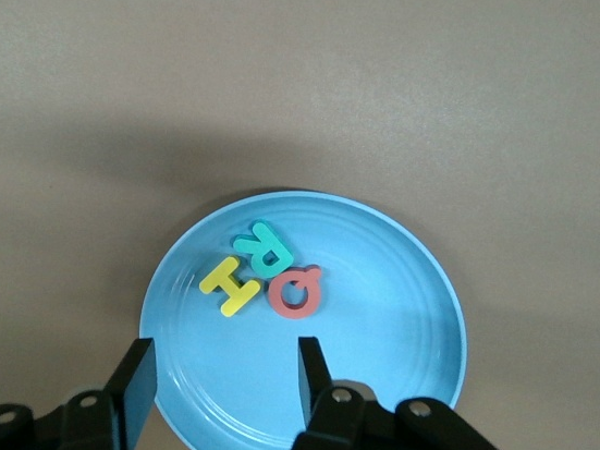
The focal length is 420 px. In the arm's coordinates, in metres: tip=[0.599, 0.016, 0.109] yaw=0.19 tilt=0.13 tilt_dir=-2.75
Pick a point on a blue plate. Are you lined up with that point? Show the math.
Blue plate: at (388, 324)
Spot straight below the gripper: (255, 274)
Error right in the picture ≈ 0.082 m
Error up in the picture ≈ -0.033 m
Picture right, in the arm's axes = (cos(yaw), sin(yaw)) = (cos(0.19), sin(0.19)) = (0.982, 0.189)
Picture up, in the arm's axes = (-sin(yaw), cos(yaw)) = (-0.189, 0.982)
Move = error right × picture right + error up × picture up = 0.082 × (0.982, 0.189) + (-0.033) × (-0.189, 0.982) = (0.087, -0.017) m
New position = tip + move = (0.599, 0.016) + (0.087, -0.017) = (0.686, -0.001) m
Length of the move = √(0.087² + (-0.017)²) = 0.089 m
Lined up (within 0.02 m)? 0.089 ≥ 0.02, so no
